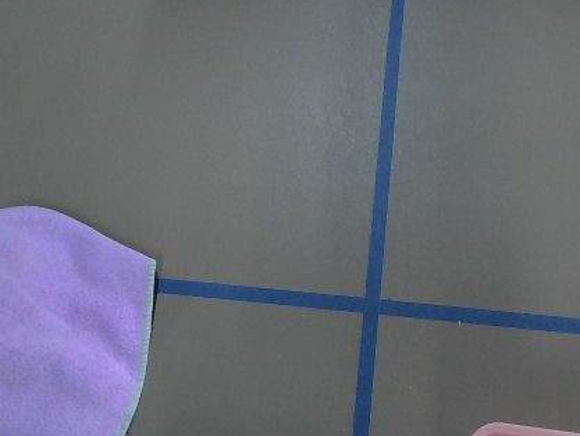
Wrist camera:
the depth at the surface at (61, 300)? Give it in m. Answer in a sentence.
It's roughly 0.417 metres from the lens.

Estimate the camera's range to the surface at (177, 109). Give it in m. Tell me briefly.
About 0.479 metres from the camera.

Tell me the distance from the viewpoint to the surface at (516, 0). Give it in m. Tell me briefly.
Roughly 0.490 metres from the viewpoint.

Can you tell how far the surface at (550, 81) is from the camera? Give it in m. Answer in a sentence.
It's 0.463 metres away.

Camera distance of the surface at (263, 231)? Give it in m. Tell me briefly.
Somewhere near 0.441 metres.

